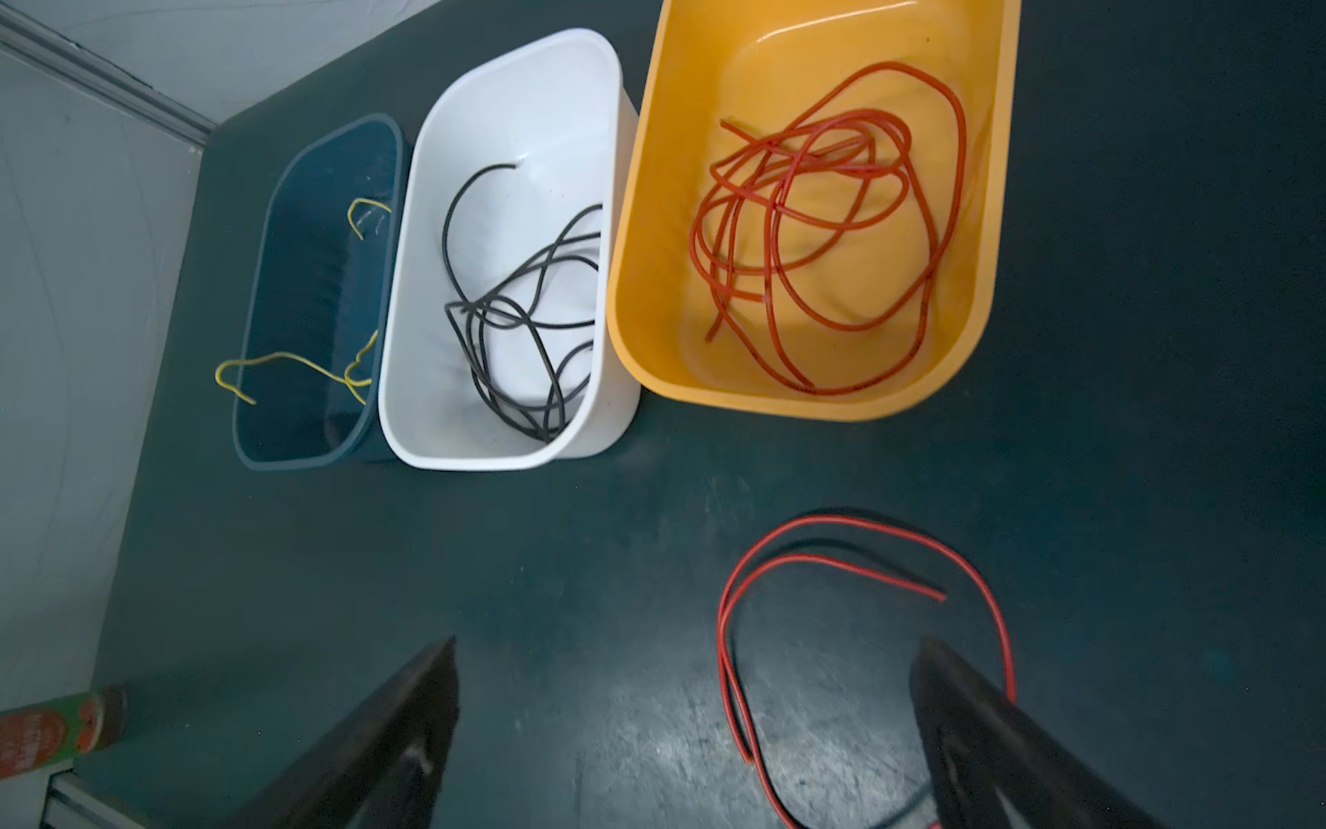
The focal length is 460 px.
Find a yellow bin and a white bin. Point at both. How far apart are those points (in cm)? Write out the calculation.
Yellow bin: pixel (748, 61), depth ~ 28.9 cm
White bin: pixel (541, 110), depth ~ 32.6 cm
Difference across the image ~ 14.0 cm
Depth difference = 32.6 - 28.9 = 3.7 cm
Straight-line distance = sqrt(difference across the image**2 + depth difference**2) = sqrt(14.0**2 + 3.7**2) = 14.5 cm
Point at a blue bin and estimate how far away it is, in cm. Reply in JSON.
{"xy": [320, 300], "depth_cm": 40.7}
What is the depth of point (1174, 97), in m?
0.207
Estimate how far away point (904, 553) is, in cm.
21.8
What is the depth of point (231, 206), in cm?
56.6
